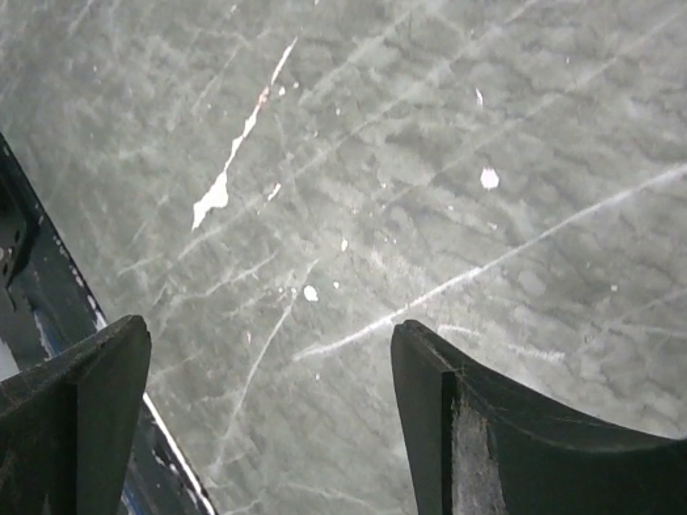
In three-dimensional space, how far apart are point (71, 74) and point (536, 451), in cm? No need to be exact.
41 cm.

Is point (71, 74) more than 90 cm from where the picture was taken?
No.

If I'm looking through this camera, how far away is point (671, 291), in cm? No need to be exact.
18 cm.

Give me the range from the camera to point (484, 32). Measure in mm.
210 mm.

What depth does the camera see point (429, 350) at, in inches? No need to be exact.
4 in.

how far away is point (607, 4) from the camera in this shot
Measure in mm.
187 mm.

